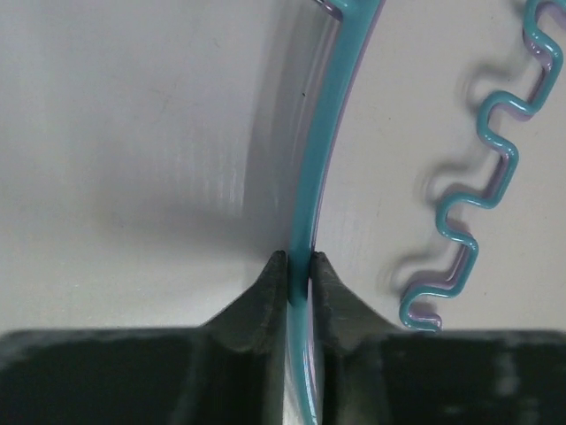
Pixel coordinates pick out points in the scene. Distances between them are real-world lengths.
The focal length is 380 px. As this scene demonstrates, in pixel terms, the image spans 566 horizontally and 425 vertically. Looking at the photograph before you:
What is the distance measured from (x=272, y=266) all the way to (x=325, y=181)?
44 millimetres

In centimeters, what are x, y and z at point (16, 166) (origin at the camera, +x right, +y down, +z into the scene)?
(-7.5, -1.3, 11.0)

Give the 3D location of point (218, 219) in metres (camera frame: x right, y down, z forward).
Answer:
(-0.023, 0.002, 0.139)

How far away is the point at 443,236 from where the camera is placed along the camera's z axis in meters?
0.189

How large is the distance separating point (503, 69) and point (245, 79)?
0.415 feet

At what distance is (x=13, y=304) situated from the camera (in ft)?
0.396

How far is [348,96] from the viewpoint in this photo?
143 millimetres

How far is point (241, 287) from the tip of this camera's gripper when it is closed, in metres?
0.026

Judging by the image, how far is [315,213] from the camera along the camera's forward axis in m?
0.149

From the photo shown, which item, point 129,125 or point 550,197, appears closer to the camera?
point 129,125

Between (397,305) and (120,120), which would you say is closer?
(120,120)

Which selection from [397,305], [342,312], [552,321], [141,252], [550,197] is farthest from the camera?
[552,321]

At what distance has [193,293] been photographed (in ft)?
0.471

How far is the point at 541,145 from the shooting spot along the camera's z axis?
200 millimetres

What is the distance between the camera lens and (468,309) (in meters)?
0.218

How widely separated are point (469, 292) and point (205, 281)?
154mm

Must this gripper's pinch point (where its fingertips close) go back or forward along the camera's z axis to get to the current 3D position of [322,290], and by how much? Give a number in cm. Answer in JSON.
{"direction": "back", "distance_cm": 4.7}

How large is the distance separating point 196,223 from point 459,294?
0.156 meters

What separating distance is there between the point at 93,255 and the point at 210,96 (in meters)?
0.064

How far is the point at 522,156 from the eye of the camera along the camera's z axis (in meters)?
0.196

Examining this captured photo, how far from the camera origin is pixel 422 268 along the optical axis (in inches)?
7.49

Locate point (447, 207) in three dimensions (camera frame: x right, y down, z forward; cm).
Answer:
(8.2, -0.2, 18.4)

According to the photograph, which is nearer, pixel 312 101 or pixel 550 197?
pixel 312 101

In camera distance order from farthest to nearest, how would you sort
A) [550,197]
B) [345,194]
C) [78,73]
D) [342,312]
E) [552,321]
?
[552,321] > [550,197] > [345,194] > [78,73] > [342,312]

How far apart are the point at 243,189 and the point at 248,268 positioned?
0.032 m

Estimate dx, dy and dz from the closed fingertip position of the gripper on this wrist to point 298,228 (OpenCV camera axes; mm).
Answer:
(-1, -12, 0)

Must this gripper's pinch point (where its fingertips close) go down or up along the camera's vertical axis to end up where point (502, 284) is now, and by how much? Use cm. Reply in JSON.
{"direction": "down", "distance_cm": 2.6}
